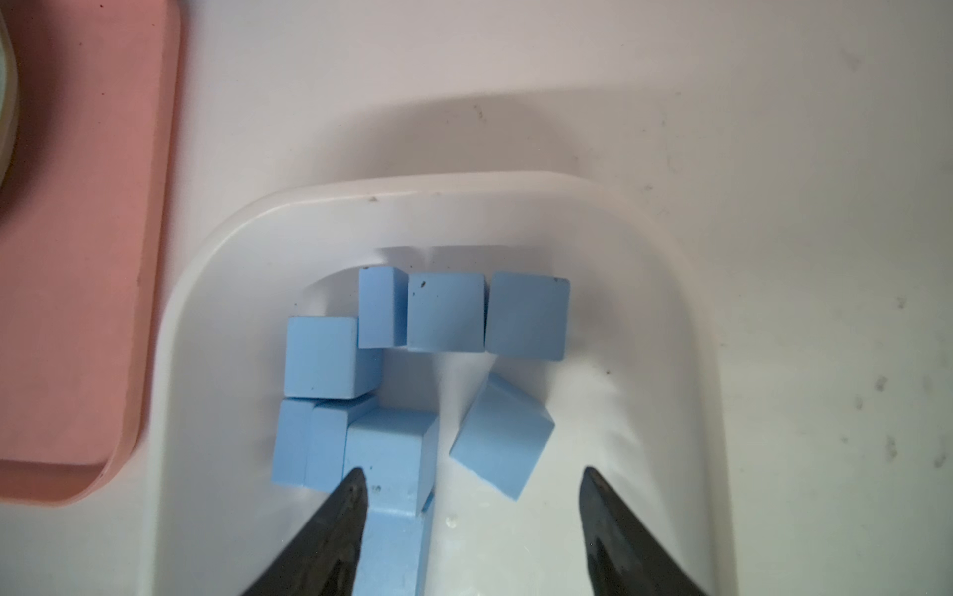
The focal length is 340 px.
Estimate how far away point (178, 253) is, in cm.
17.9
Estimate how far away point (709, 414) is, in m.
0.087
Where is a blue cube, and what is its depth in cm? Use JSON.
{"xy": [329, 371], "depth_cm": 13.2}
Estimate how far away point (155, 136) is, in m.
0.172
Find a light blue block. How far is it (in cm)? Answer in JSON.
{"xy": [508, 425], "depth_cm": 12.4}
